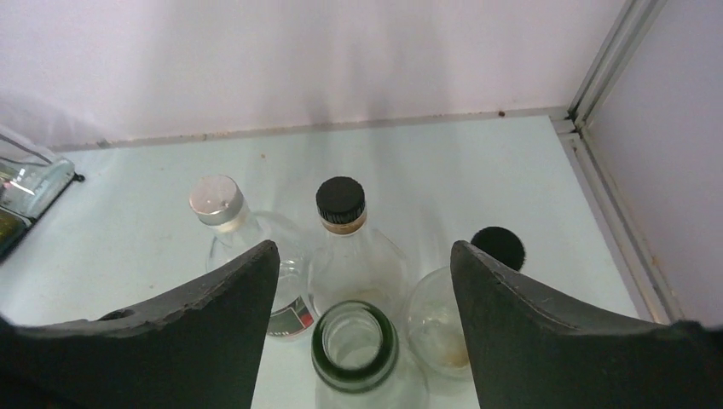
How wide is the silver cap from the gripper's point of view, in mm? Reply in plain English.
32 mm, roughly.
Where along the depth axis is the silver cap, counting from the camera, in mm? Reply in plain English.
The depth is 246 mm.
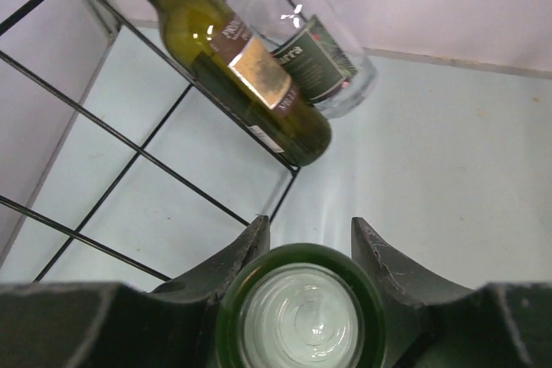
Where along the depth axis is the wine bottle @ (301, 318), counting from the camera, in mm? Reply in plain English.
The depth is 82 mm.
